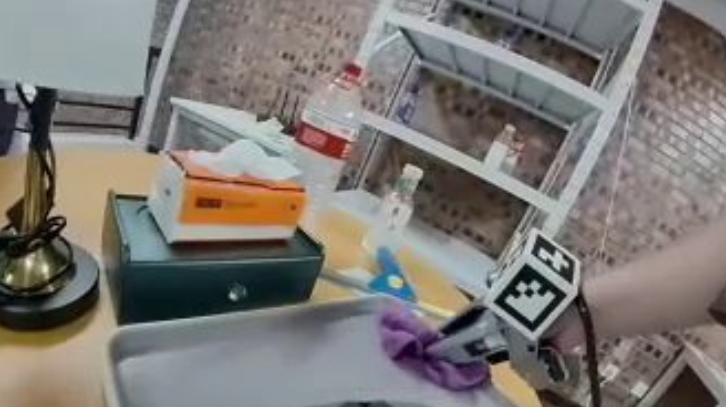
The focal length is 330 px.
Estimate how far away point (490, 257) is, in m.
1.710
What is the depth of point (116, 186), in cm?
50.5
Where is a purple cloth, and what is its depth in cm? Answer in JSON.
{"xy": [406, 335], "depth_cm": 38.9}
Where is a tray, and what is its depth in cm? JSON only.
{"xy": [180, 381], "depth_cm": 24.7}
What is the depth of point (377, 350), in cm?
40.1
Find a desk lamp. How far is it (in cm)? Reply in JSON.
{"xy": [76, 18], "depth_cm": 15.0}
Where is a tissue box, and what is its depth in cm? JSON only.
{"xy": [200, 204], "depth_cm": 31.2}
